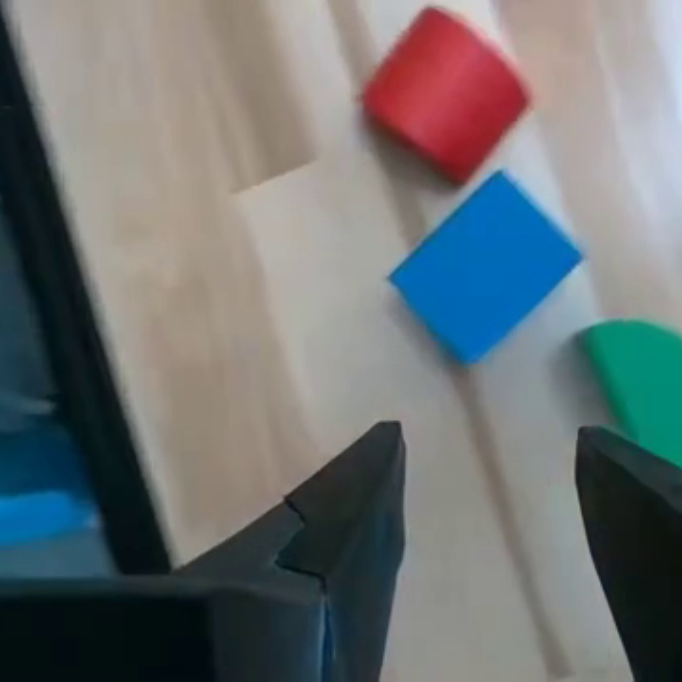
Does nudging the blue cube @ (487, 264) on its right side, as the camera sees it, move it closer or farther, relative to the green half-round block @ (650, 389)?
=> Farther
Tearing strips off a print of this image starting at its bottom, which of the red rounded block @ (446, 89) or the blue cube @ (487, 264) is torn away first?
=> The blue cube
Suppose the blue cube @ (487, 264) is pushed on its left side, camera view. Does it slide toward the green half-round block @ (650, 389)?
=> Yes
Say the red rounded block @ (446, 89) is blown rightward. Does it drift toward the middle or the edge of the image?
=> The edge
